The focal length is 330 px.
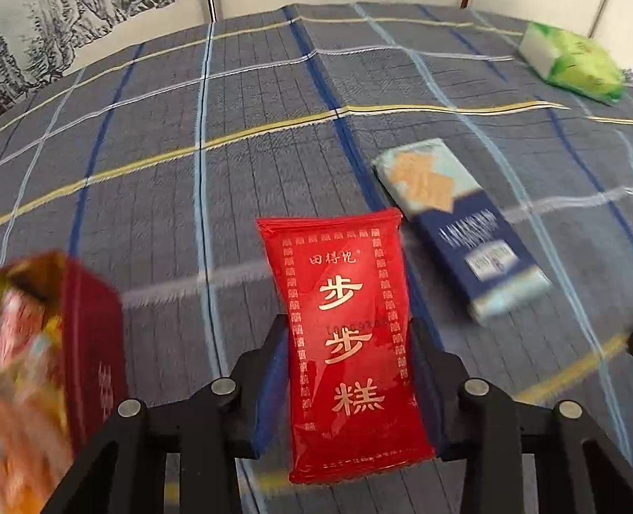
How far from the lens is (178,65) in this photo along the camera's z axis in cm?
29.5

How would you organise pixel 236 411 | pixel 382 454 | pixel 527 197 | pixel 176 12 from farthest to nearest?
pixel 176 12
pixel 527 197
pixel 382 454
pixel 236 411

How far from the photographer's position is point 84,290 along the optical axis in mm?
131

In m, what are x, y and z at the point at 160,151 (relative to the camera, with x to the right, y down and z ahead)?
(-0.123, -0.079, 0.224)

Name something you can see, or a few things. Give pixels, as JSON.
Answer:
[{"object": "tin", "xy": [31, 390]}]

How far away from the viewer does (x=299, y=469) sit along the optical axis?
93 millimetres

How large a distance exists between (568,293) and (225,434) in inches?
7.83

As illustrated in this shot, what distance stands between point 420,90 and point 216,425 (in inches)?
11.10

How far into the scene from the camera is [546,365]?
13.9cm

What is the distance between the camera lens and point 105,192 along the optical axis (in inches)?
8.19

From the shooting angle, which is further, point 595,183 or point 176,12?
point 176,12

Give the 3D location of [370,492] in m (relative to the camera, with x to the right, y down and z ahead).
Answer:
(0.021, 0.108, 0.119)

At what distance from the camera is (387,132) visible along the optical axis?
21.8cm

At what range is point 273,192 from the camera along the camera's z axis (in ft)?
0.652

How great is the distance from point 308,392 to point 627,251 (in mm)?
255

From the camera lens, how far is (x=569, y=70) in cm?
24.4

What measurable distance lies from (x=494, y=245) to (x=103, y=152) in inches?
12.03

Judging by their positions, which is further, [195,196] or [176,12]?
[176,12]
